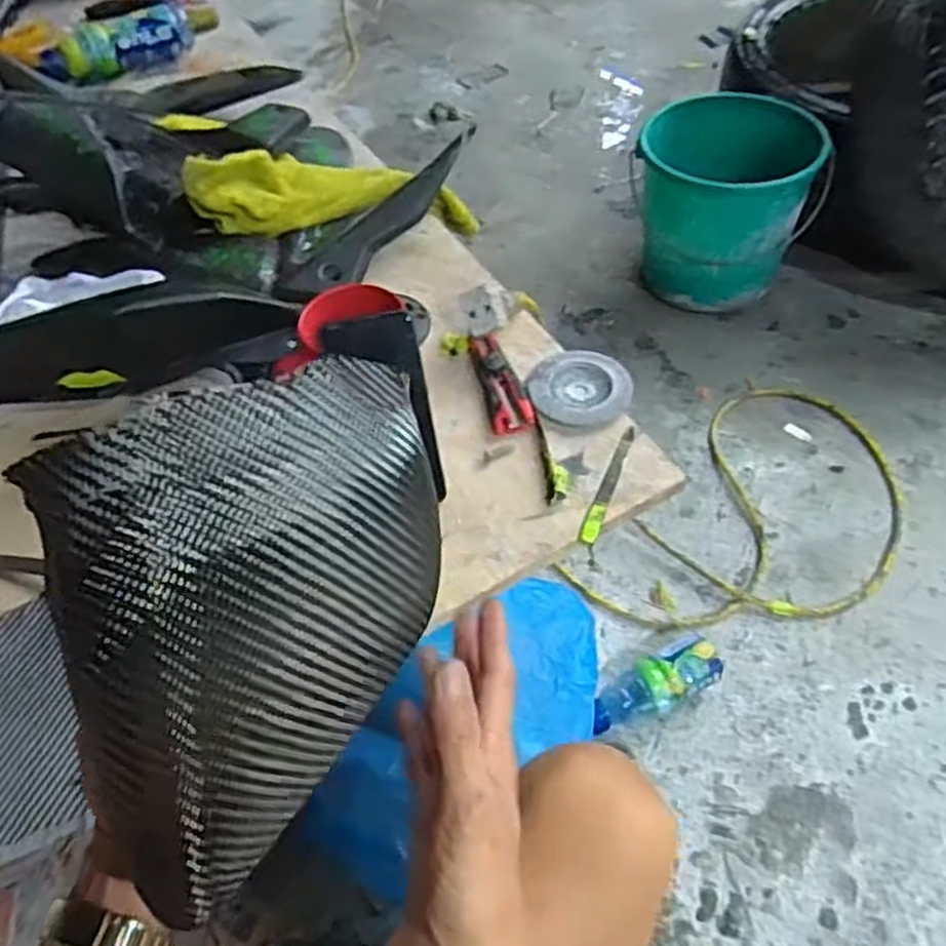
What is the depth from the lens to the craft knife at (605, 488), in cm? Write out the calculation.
Edges: (631, 426), (584, 545)
Physical size across the view: about 11.2 cm
Size in the image = sqrt((631 - 584)^2 + (545 - 426)^2) = 128 px
Focal length: about 780 px
Depth = focal length * physical size / size in the image = 780 * 11.2 / 128 = 68.2 cm
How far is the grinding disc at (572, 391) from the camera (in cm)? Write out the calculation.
Edges: (525, 388), (634, 388)
Physical size across the view: about 10.3 cm
Size in the image = 634 - 525 = 109 px
Depth = focal length * physical size / size in the image = 780 * 10.3 / 109 = 73.7 cm
